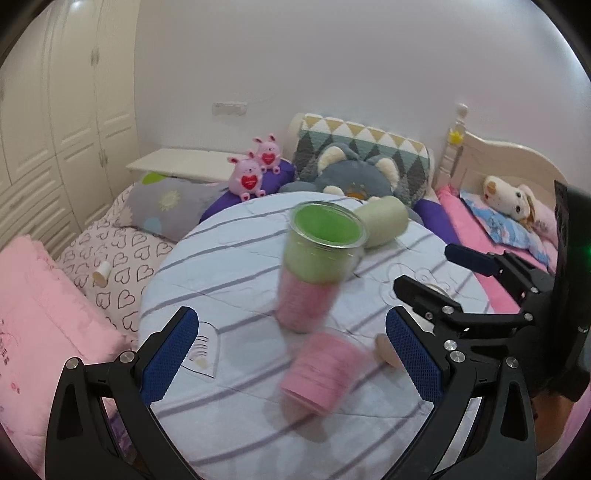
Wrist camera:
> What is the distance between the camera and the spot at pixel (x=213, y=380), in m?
About 0.184 meters.
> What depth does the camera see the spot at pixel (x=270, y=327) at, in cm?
About 24.2 centimeters.
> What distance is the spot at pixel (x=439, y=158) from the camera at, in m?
About 1.001 meters.
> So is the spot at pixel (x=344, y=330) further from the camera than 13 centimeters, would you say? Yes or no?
Yes.
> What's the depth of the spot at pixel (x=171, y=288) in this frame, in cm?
About 26.1 centimeters.
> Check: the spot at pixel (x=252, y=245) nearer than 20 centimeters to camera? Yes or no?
No.
